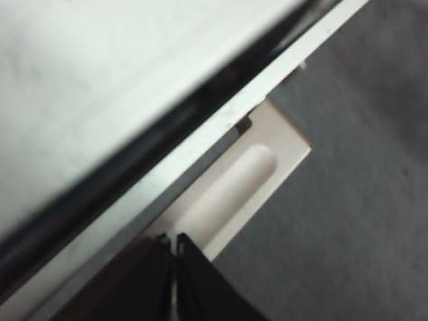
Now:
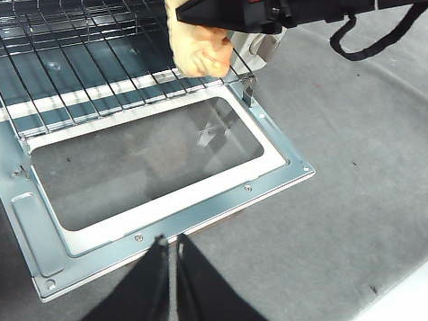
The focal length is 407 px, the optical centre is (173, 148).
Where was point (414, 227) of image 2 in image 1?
out of view
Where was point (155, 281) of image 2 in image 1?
on the gripper
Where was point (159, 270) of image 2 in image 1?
on the gripper
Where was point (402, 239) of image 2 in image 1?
out of view
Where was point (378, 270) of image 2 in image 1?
out of view
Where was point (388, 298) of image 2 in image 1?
out of view
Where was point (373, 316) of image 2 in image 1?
out of view
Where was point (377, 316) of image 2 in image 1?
out of view
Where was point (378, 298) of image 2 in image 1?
out of view
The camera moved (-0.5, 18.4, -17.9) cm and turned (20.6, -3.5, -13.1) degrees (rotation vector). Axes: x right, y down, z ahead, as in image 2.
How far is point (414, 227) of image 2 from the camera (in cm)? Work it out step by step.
Same point in image 1: out of view, so can't triangulate
Estimated depth ≈ 47.4 cm
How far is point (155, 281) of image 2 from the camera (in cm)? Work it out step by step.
Same point in image 1: it moves with the camera, so can't triangulate
Estimated depth ≈ 9.0 cm
